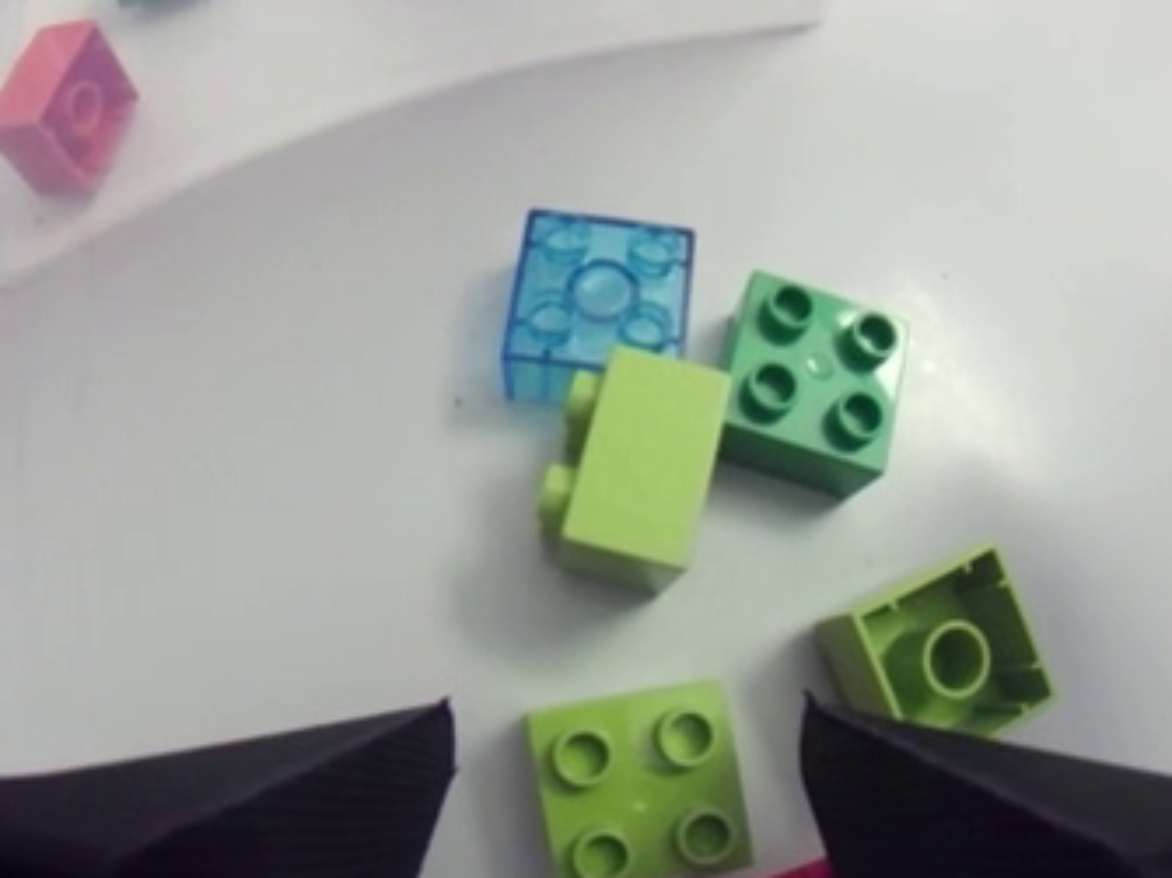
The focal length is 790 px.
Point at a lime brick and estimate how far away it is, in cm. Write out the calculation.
Position in the image: (641, 795)
Endpoints: (542, 809), (741, 770)
Size in the image = √((741 - 542)² + (809 - 770)²) = 203 px
Real size ≈ 3.2 cm
Distance from the camera = focal length × real size / size in the image = 790 × 3.2 / 203 = 12.5 cm
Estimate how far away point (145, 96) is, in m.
0.158
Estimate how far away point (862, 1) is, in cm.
18.4
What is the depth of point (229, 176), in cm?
15.5
